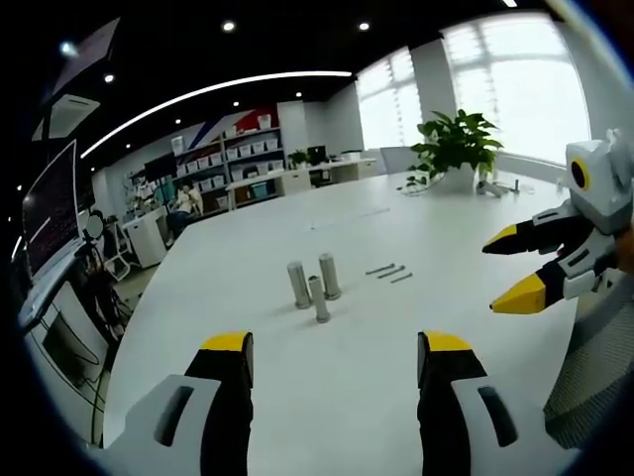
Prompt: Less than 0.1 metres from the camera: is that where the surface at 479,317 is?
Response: nope

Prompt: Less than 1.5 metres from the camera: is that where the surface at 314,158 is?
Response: nope

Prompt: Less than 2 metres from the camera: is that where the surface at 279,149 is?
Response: nope

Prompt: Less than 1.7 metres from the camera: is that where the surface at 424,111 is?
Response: nope

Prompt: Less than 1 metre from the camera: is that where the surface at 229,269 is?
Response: yep

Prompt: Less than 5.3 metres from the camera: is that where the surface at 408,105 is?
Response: yep

